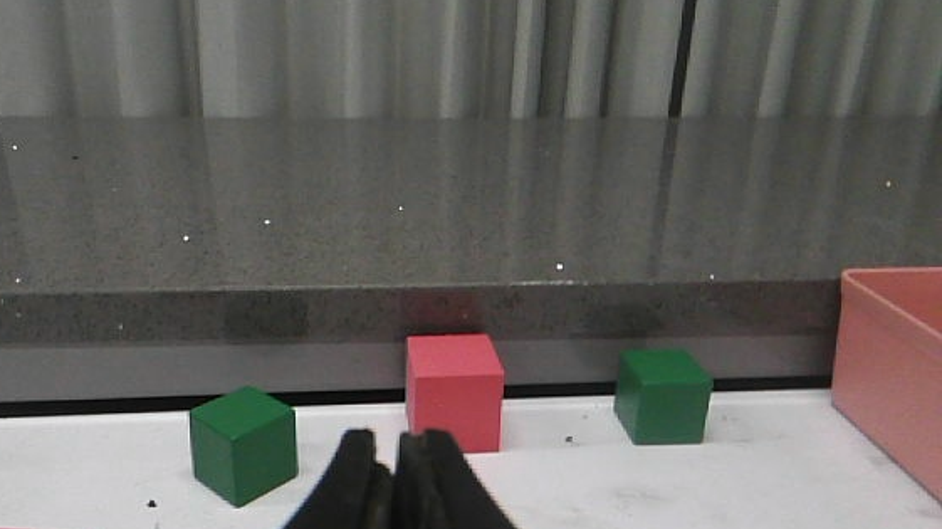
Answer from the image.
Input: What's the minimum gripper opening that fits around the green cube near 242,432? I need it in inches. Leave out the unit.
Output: 2.8
